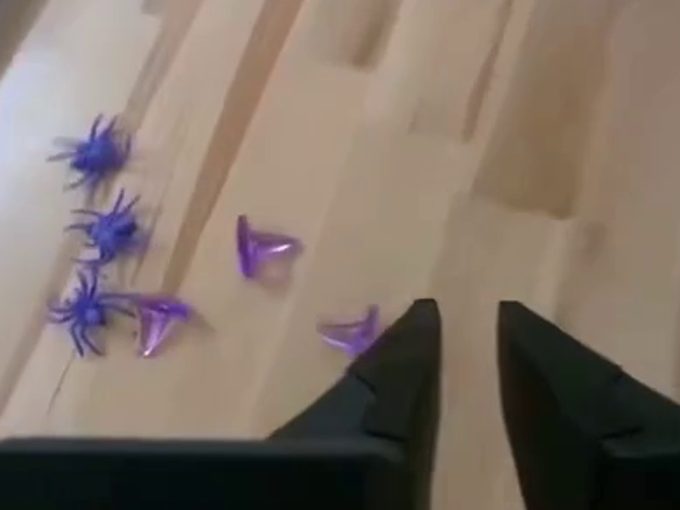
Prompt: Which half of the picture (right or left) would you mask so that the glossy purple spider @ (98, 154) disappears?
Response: left

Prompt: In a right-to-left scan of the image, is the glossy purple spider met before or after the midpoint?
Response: after

